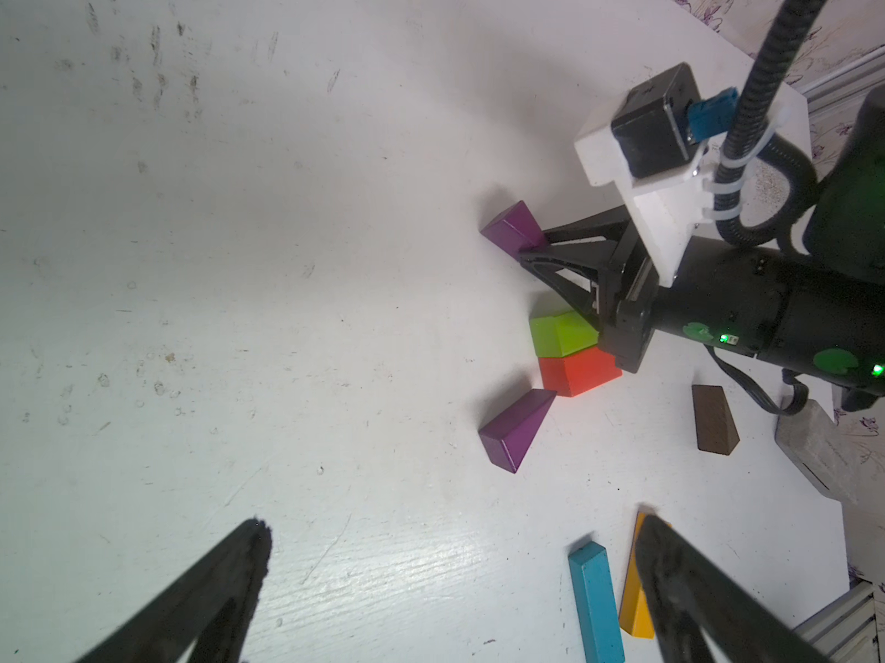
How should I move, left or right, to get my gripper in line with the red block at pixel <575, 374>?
Right
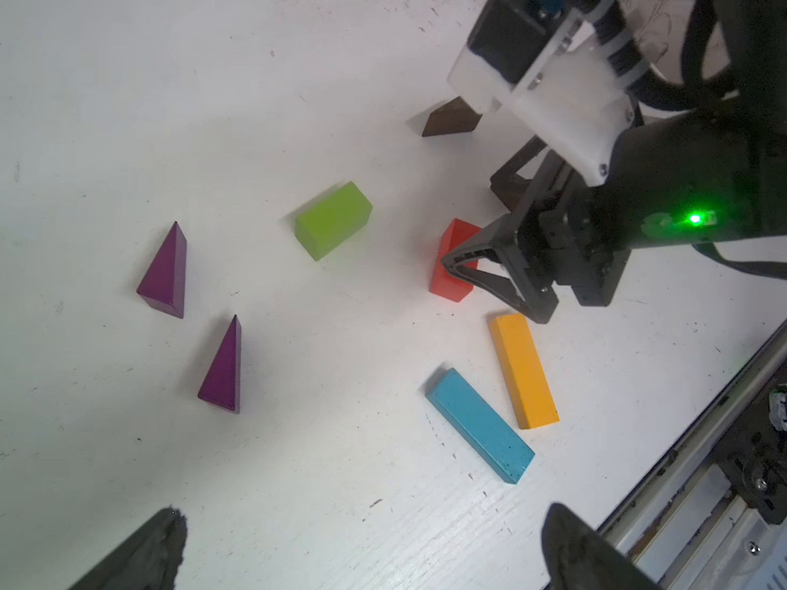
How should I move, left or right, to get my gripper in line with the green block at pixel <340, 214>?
Left
